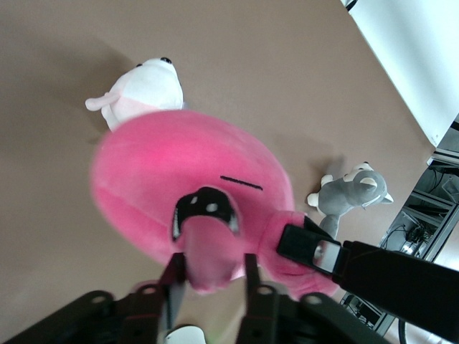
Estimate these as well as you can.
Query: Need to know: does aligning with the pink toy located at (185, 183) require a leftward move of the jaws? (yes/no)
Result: Yes.
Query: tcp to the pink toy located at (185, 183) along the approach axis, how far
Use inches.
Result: 1.9 inches.
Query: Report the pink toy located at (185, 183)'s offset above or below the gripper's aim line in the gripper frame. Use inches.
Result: 2.1 inches up.
